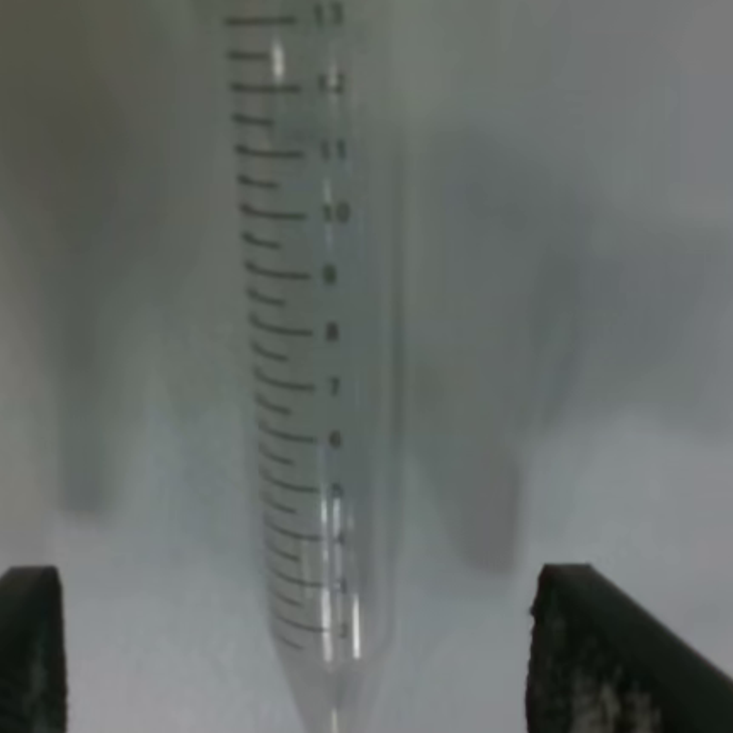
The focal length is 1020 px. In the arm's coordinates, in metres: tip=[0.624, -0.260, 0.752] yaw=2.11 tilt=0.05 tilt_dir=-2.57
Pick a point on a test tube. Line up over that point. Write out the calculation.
Test tube: pixel (310, 392)
Going straight down, the gripper lands at: (289, 562)
Error right in the image ≈ 0.002 m
Error up in the image ≈ 0.025 m
Image right, in the arm's axes = (cos(yaw), sin(yaw)) = (cos(2.11), sin(2.11)) = (-0.513, 0.858)
Image up, in the arm's axes = (-sin(yaw), cos(yaw)) = (-0.858, -0.513)
Move = error right × image right + error up × image up = 0.002 × (-0.513, 0.858) + 0.025 × (-0.858, -0.513) = (-0.022, -0.011) m
Target = tip + move = (0.624, -0.260) + (-0.022, -0.011) = (0.602, -0.271) m
Distance to move = √((-0.022)² + (-0.011)²) = 0.025 m
Lined up before moving (within 0.02 m)? 0.025 ≥ 0.02, so no
